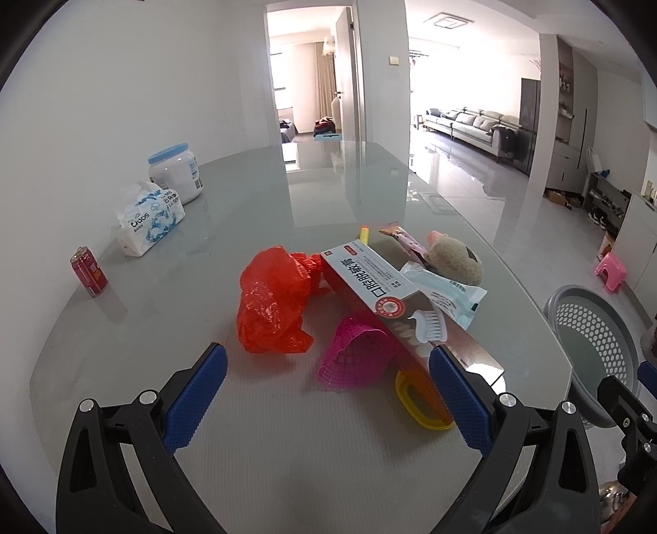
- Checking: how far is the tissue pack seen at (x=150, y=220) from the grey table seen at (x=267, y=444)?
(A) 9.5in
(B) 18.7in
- B
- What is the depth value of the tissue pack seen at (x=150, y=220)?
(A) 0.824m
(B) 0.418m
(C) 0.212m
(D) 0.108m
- B
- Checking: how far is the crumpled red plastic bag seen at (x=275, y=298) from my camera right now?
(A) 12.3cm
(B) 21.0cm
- B
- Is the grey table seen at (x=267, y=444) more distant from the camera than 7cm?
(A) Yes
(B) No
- A
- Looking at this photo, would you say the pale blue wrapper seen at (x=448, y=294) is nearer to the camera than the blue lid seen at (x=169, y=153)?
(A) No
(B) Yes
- B
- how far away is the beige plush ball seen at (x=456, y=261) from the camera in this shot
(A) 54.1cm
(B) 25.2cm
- B
